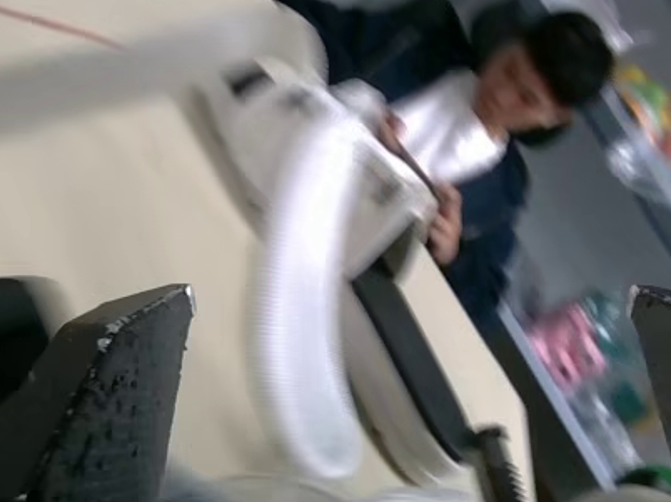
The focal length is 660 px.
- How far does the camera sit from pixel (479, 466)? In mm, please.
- About 220 mm.
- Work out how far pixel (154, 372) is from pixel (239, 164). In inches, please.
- About 10.1 in.
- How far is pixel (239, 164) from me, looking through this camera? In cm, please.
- About 33.3 cm.
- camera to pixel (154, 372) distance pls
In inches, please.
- About 3.3 in.
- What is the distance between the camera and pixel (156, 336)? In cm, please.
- About 8.7 cm.
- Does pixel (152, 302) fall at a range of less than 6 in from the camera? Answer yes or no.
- Yes.
